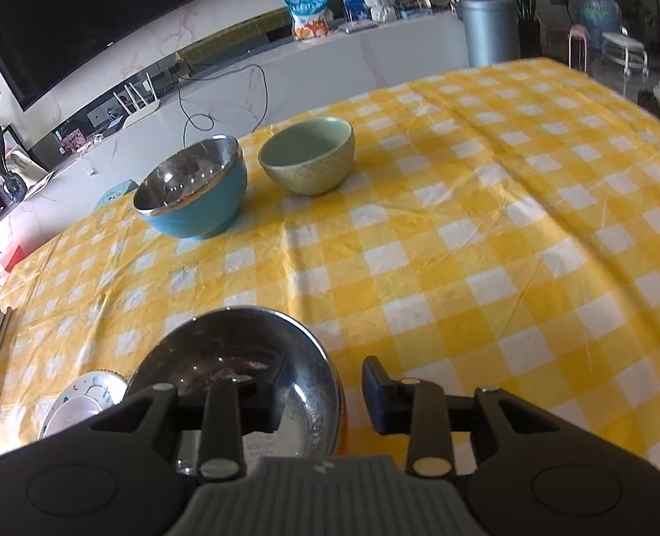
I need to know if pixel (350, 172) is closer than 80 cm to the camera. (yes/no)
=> yes
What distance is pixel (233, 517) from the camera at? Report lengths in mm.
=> Depth: 42 mm.
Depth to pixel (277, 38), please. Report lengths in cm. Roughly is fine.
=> The camera is 138 cm from pixel (277, 38).
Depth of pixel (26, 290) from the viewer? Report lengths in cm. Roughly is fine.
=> Looks like 43 cm.
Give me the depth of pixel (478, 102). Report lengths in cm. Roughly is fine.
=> Maybe 39 cm.
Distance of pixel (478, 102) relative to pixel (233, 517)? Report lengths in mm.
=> Looks like 474 mm.
